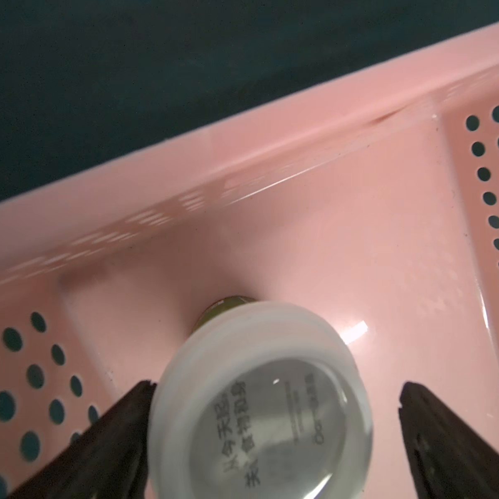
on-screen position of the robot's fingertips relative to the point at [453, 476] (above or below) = Above.
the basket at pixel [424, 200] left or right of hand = Right.
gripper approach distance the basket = 10.3 cm.
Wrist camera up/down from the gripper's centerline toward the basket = Up.
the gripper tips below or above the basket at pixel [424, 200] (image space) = Below.
